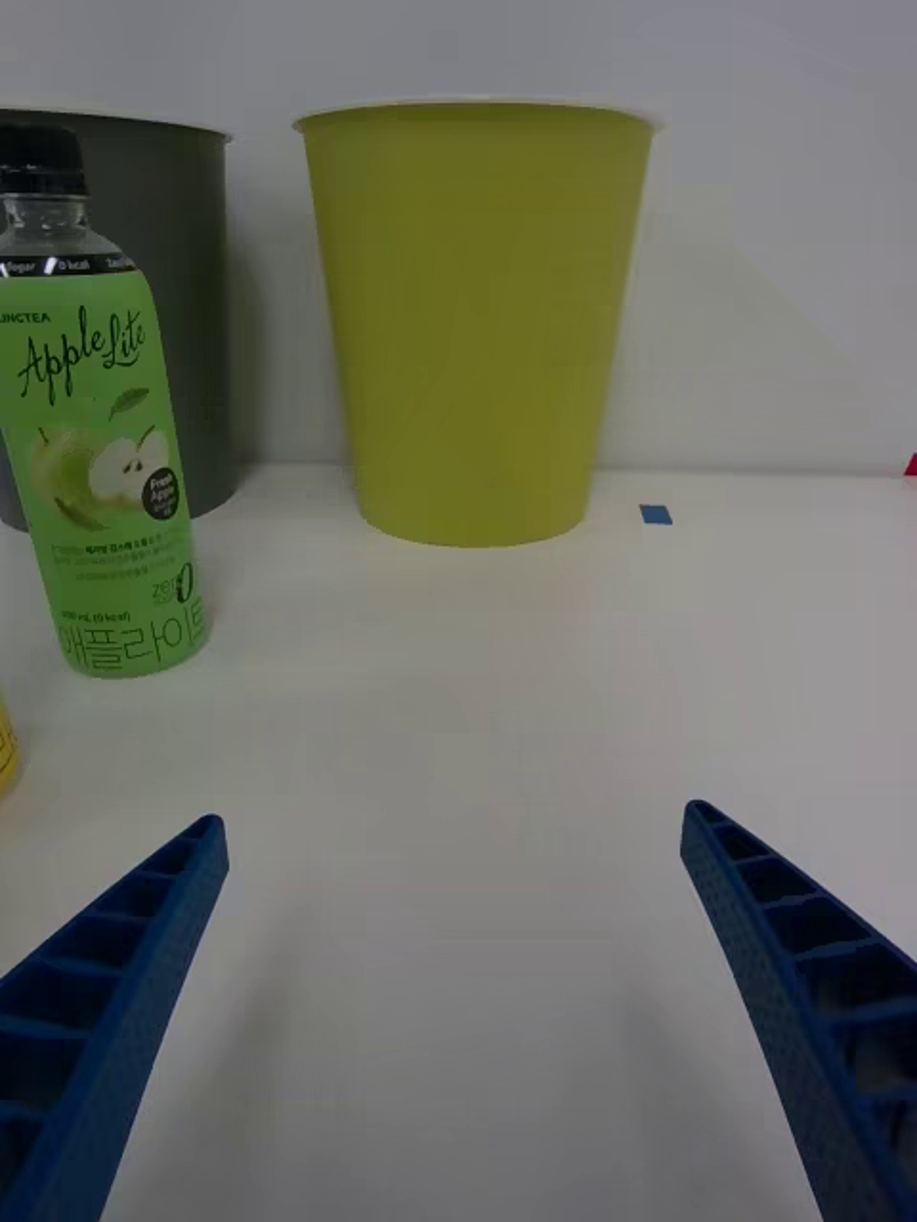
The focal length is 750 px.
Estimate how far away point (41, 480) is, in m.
0.281
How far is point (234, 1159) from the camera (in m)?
0.160
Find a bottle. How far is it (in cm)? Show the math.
Position in the image: (86, 422)
Edges: (39, 126), (127, 675)
Size in pixels = √((127 - 39)² + (675 - 126)²) = 556 px
Actual size ≈ 20.4 cm
Depth = focal length × actual size / size in pixels = 750 × 20.4 / 556 = 27.5 cm
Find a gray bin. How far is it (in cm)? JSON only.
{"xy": [167, 201], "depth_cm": 41.1}
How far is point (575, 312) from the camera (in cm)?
40.5
